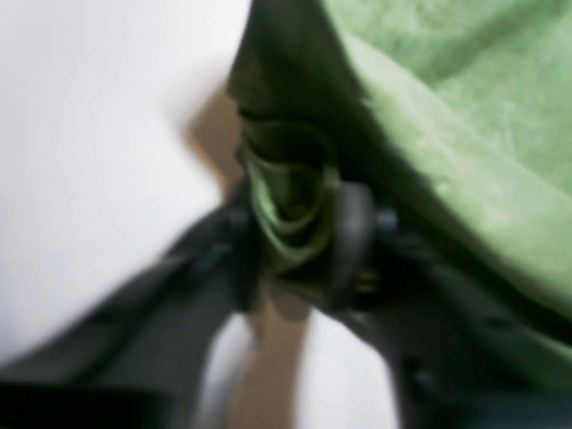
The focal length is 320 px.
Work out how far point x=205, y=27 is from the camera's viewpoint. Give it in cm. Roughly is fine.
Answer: 12 cm
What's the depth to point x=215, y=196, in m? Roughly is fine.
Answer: 0.12 m
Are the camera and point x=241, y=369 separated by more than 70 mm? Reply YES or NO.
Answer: YES
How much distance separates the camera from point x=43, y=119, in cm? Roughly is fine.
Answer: 11 cm
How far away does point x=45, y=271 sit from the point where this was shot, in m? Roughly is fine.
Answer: 0.11 m
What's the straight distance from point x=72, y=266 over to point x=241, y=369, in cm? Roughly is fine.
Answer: 7 cm
